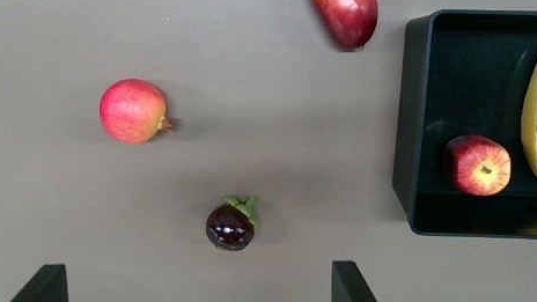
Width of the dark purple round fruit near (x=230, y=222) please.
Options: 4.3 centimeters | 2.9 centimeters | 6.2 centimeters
6.2 centimeters

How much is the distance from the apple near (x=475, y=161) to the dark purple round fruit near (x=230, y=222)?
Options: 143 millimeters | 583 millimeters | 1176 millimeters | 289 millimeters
289 millimeters

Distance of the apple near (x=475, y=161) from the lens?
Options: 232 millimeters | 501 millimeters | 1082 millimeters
501 millimeters

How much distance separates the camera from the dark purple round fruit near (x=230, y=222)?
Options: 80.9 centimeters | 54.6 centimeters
54.6 centimeters

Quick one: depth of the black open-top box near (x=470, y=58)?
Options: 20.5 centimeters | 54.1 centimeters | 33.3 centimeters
54.1 centimeters

